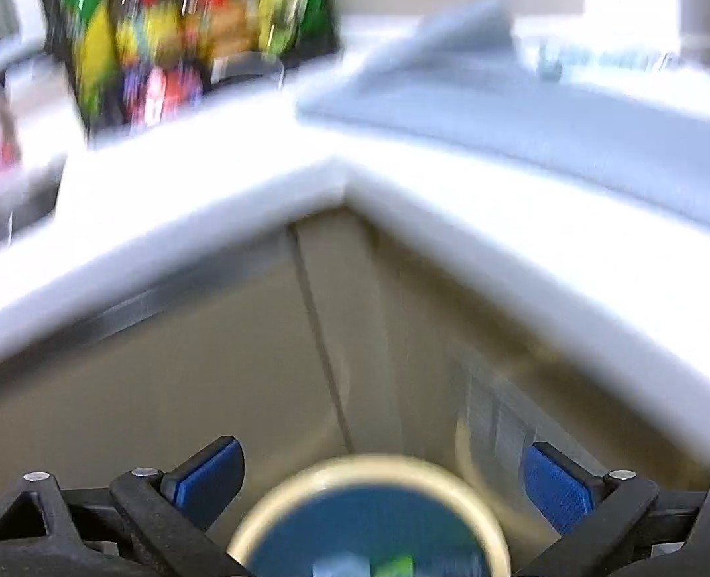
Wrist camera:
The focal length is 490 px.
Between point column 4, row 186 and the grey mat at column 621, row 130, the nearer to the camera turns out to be the grey mat at column 621, row 130.
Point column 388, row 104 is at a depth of sixteen inches.
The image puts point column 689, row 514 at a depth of three inches.
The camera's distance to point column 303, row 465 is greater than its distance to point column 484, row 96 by six inches.
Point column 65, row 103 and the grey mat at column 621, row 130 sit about thirty-five inches from each other.
